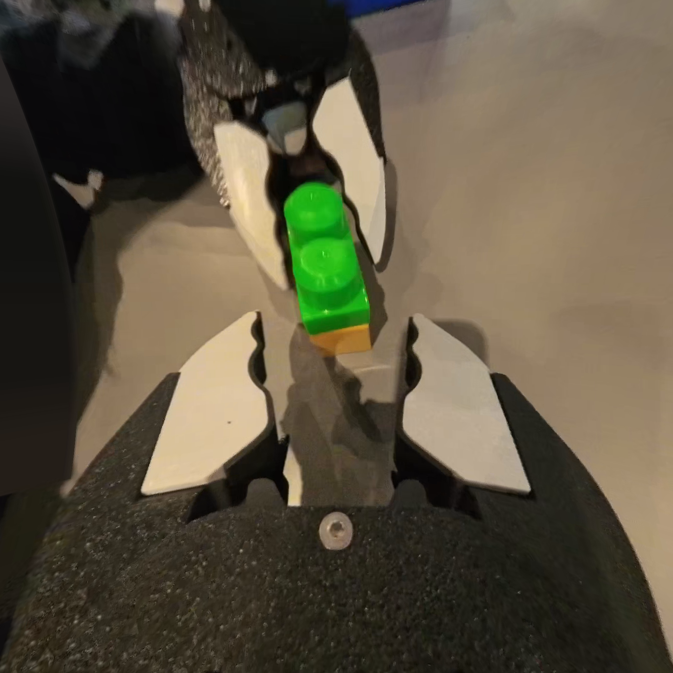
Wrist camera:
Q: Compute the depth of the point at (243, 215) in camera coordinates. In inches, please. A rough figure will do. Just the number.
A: 6
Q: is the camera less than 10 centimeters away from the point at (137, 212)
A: no
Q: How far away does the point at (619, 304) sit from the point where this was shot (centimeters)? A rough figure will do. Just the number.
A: 17
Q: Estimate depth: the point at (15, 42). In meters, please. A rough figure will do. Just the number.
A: 0.21
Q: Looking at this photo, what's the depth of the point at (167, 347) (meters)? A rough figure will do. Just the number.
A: 0.20
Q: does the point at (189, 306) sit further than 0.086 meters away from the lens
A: yes
